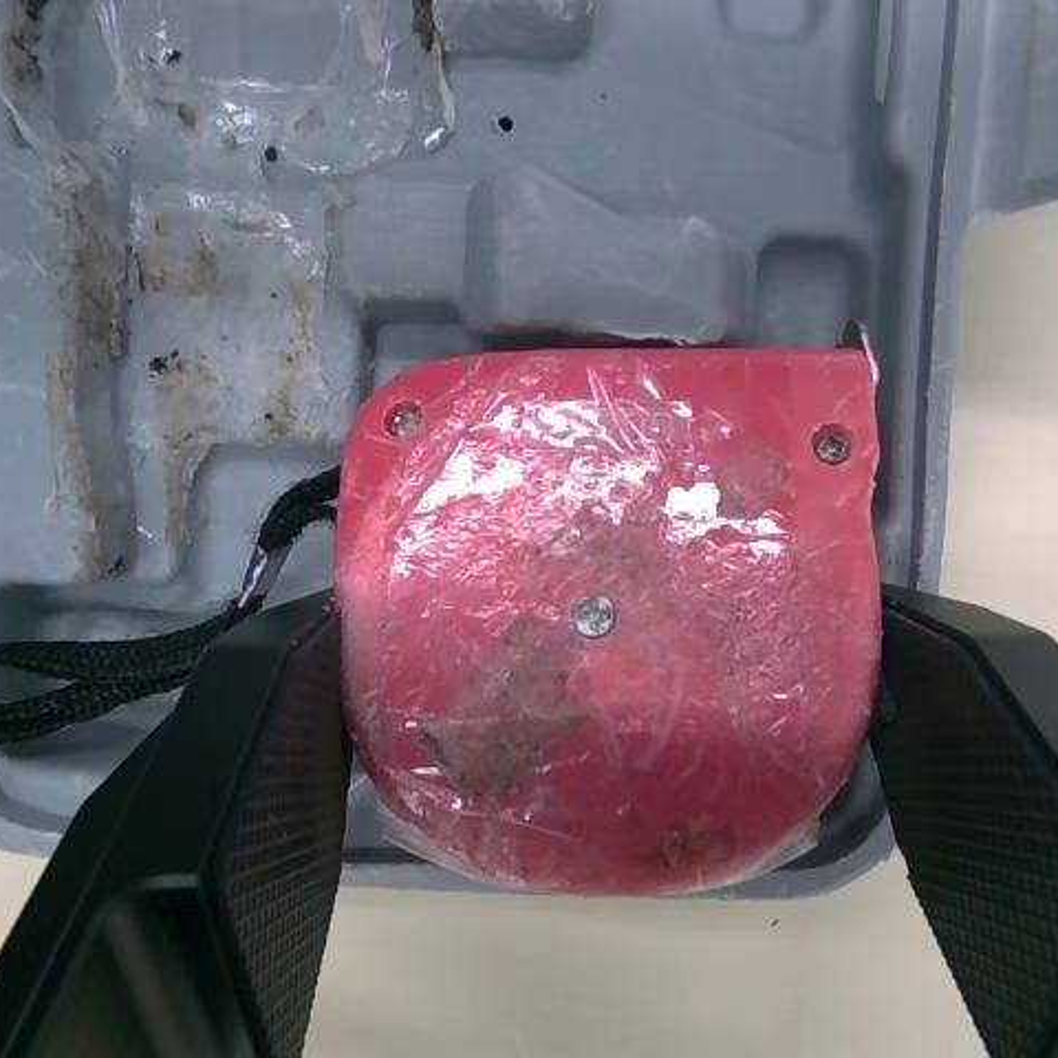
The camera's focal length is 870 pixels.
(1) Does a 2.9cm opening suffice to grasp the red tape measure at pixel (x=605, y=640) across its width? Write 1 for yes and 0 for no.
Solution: 0
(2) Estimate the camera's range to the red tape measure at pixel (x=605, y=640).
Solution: 86mm.
